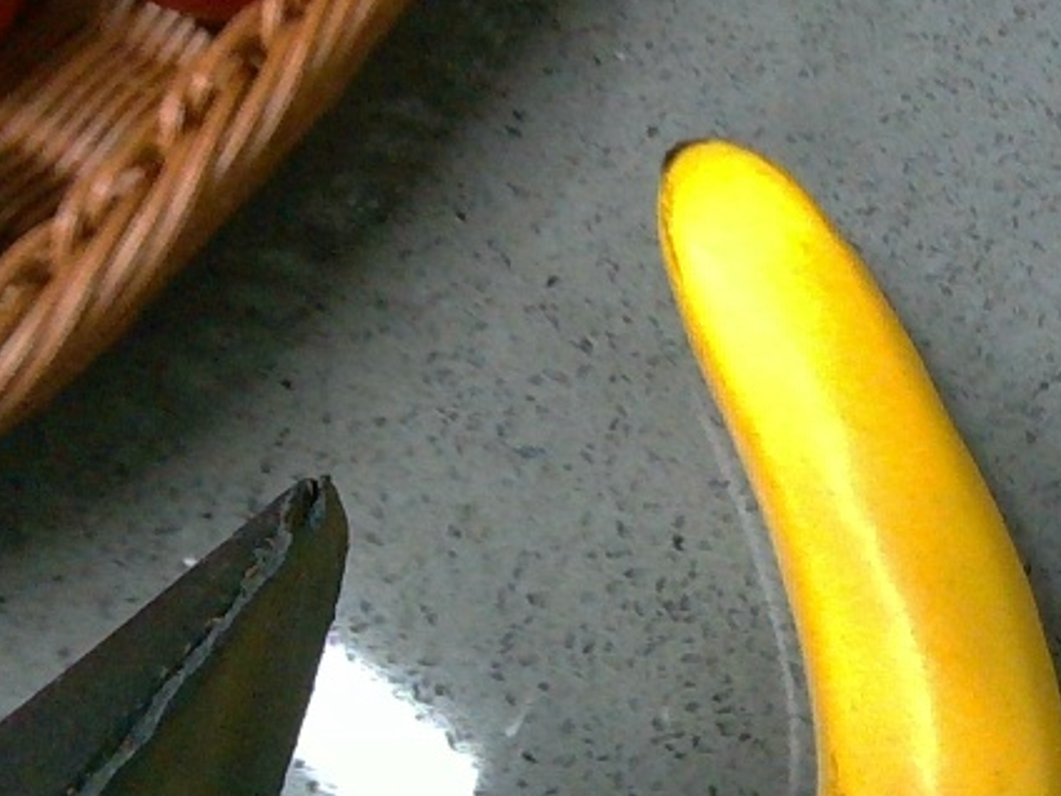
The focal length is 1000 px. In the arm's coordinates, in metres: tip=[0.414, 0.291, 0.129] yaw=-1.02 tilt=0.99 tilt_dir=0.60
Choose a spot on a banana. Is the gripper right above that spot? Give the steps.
Banana: at (862, 491)
Spot straight below the gripper: (712, 625)
Offset right in the picture ≈ 0.023 m
Offset up in the picture ≈ 0.014 m
Picture right, in the arm's axes = (cos(yaw), sin(yaw)) = (cos(-1.02), sin(-1.02)) = (0.523, -0.852)
Picture up, in the arm's axes = (-sin(yaw), cos(yaw)) = (0.852, 0.523)
Move = offset right * picture right + offset up * picture up = 0.023 * (0.523, -0.852) + 0.014 * (0.852, 0.523) = (0.024, -0.012) m
Target = tip + move = (0.414, 0.291) + (0.024, -0.012) = (0.438, 0.279) m
Length of the move = sqrt(0.024^2 + (-0.012)^2) = 0.027 m
Lined up (within 0.02 m)? 0.027 >= 0.02, so no
